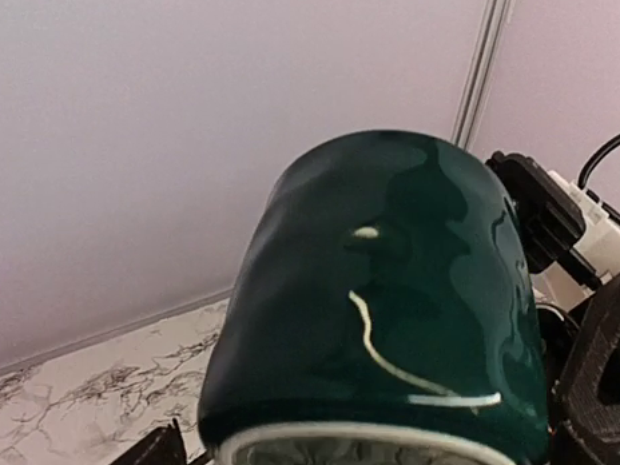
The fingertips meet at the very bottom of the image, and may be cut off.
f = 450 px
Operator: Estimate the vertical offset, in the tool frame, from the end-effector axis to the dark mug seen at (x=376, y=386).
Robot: up by 3.3 cm
